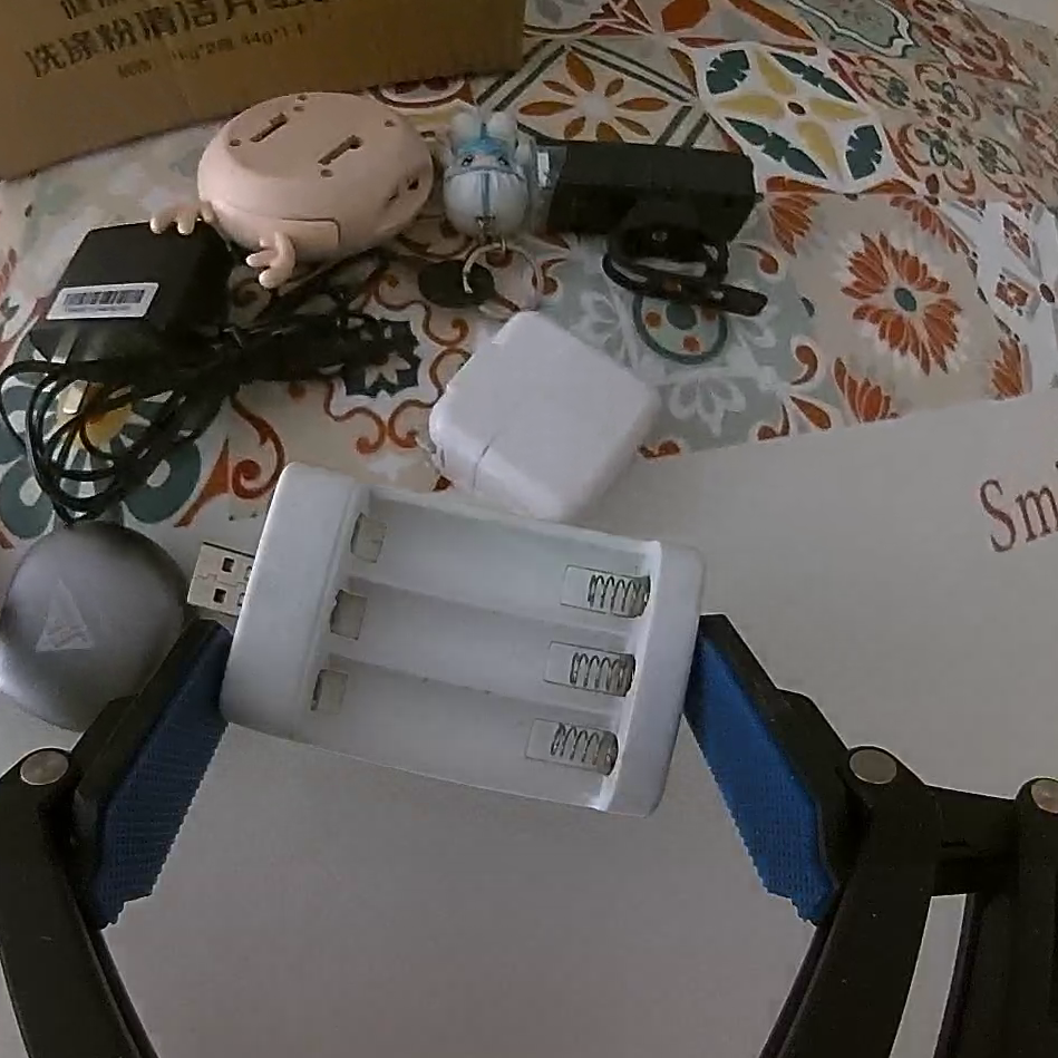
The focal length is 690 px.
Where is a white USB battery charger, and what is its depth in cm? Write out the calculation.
Pixel: (413, 632)
Edges: (410, 771), (467, 506)
Apparent size = sqrt((467 - 410)^2 + (771 - 506)^2) = 271 px
Physical size ≈ 4.4 cm
Distance = focal length * physical size / apparent size = 690 * 4.4 / 271 = 11.2 cm
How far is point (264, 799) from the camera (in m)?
0.15
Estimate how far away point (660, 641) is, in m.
0.10
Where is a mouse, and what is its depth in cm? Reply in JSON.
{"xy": [97, 597], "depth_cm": 14.3}
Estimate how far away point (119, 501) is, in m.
0.18
